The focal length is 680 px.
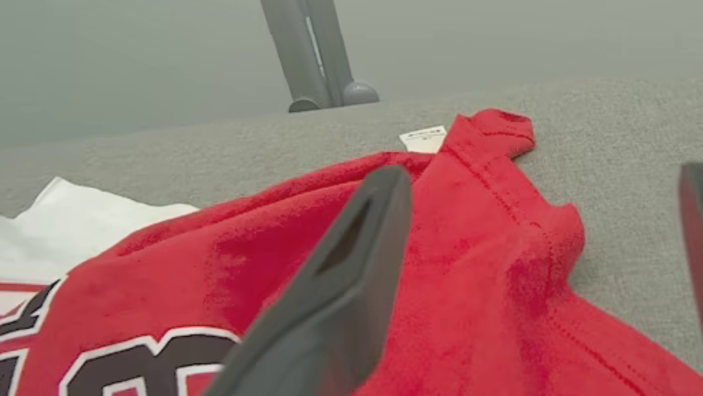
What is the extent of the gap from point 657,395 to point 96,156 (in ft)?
1.254

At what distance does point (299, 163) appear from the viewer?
1.311 feet

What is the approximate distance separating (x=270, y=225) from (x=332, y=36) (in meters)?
0.496

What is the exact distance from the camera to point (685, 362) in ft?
0.723

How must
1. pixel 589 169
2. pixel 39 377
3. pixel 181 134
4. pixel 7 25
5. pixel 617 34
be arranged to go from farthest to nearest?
pixel 7 25, pixel 617 34, pixel 181 134, pixel 589 169, pixel 39 377

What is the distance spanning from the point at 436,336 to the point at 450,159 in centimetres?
10.8

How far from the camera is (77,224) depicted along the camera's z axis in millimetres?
381

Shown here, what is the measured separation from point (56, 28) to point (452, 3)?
41.6 centimetres

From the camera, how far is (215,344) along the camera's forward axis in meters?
0.249

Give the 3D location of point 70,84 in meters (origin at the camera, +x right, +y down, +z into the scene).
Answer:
(-0.300, -0.127, 0.819)

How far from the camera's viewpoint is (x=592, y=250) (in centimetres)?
27.7

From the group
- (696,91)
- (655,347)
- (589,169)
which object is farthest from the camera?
(696,91)

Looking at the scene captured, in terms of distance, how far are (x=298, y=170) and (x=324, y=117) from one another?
7.8 centimetres

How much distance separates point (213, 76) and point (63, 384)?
0.569 meters

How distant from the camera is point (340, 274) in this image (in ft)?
0.287

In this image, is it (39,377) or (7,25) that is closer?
(39,377)

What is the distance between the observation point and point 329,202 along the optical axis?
0.301 metres

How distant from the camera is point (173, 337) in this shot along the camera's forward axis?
0.252m

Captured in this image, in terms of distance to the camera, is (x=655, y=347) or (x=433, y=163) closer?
(x=655, y=347)

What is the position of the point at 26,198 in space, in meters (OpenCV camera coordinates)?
(-0.179, -0.002, 0.435)

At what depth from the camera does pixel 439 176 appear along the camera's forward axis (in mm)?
328

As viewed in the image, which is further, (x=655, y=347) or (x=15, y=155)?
(x=15, y=155)

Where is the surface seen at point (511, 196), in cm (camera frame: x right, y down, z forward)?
(7.1, 0.0, 29.7)
